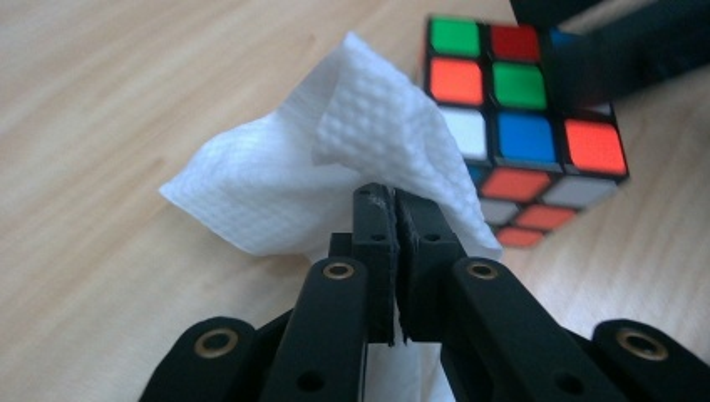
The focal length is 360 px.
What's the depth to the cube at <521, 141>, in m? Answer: 0.098 metres, roughly.
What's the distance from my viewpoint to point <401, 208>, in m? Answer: About 0.079 metres.
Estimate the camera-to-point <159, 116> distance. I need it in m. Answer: About 0.167 metres.
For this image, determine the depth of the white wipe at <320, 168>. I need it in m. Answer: Estimated at 0.090 metres.
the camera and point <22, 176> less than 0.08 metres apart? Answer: No.
